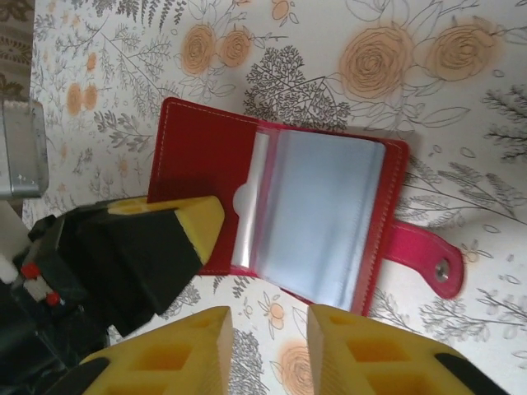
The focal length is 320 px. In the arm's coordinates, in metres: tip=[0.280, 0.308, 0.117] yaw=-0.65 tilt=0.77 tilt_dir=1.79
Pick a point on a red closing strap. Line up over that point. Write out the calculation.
Red closing strap: pixel (416, 248)
Spot straight below the gripper: (377, 266)
Error right in the image: about 0.019 m
Error up in the image: about 0.010 m
Image right, in the arm's axes = (cos(yaw), sin(yaw)) = (cos(-0.65), sin(-0.65)) = (0.796, -0.605)
Image up, in the arm's axes = (-sin(yaw), cos(yaw)) = (0.605, 0.796)
Move = error right * image right + error up * image up = 0.019 * (0.796, -0.605) + 0.010 * (0.605, 0.796) = (0.021, -0.004) m
Target = tip + move = (0.280, 0.308) + (0.021, -0.004) = (0.301, 0.304) m
Length of the move = sqrt(0.021^2 + (-0.004)^2) = 0.021 m
Already lined up (within 0.02 m)? 0.021 >= 0.02, so no
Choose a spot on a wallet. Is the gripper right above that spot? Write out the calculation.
Wallet: pixel (308, 197)
Spot straight below the gripper: (377, 266)
Error right in the image: about -0.040 m
Error up in the image: about 0.038 m
Image right, in the arm's axes = (cos(yaw), sin(yaw)) = (cos(-0.65), sin(-0.65)) = (0.796, -0.605)
Image up, in the arm's axes = (-sin(yaw), cos(yaw)) = (0.605, 0.796)
Move = error right * image right + error up * image up = -0.040 * (0.796, -0.605) + 0.038 * (0.605, 0.796) = (-0.009, 0.054) m
Target = tip + move = (0.280, 0.308) + (-0.009, 0.054) = (0.271, 0.362) m
Length of the move = sqrt((-0.009)^2 + 0.054^2) = 0.055 m
Lined up (within 0.02 m)? 0.055 >= 0.02, so no
